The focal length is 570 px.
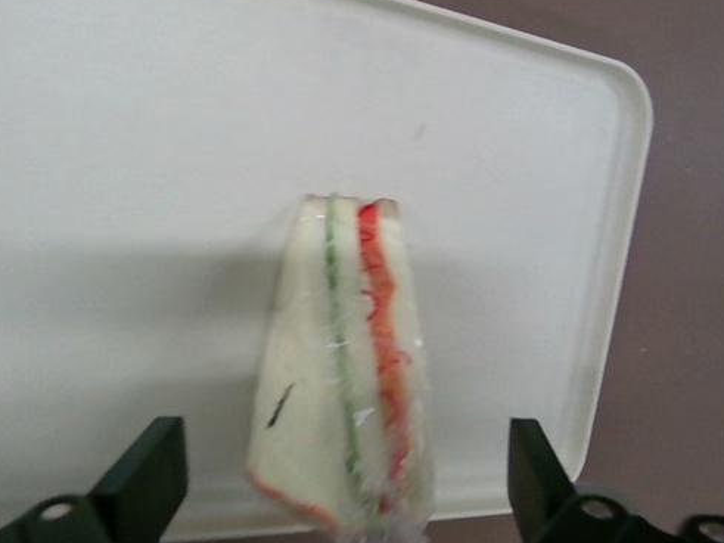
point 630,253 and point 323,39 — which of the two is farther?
point 630,253

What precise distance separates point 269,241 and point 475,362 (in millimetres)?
137

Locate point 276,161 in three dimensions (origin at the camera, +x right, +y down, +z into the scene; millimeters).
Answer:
(-40, -52, 269)

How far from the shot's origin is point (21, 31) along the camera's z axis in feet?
0.75

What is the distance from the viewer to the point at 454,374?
0.32 m

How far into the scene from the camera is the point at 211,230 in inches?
10.45

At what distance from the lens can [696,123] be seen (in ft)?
1.14

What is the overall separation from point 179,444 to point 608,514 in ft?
0.34

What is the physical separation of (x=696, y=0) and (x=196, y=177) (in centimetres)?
31.3

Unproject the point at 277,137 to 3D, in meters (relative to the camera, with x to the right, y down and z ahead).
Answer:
(-0.039, -0.062, 0.267)

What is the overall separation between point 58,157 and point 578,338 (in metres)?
0.29

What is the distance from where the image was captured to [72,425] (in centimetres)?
26.2

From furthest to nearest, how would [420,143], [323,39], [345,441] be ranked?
[420,143]
[323,39]
[345,441]

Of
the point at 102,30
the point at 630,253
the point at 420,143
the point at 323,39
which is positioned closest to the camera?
the point at 102,30

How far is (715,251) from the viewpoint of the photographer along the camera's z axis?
1.219ft

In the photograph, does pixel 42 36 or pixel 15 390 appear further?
pixel 15 390

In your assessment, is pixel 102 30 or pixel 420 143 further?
pixel 420 143

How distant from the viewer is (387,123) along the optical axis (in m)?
0.28

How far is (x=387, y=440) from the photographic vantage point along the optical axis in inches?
8.36

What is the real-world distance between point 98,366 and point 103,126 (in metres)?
0.10

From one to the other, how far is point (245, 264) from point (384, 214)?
7.5 cm

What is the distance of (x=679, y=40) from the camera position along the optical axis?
33.1cm

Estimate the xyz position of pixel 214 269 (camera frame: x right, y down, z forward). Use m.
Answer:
(-0.068, -0.001, 0.269)
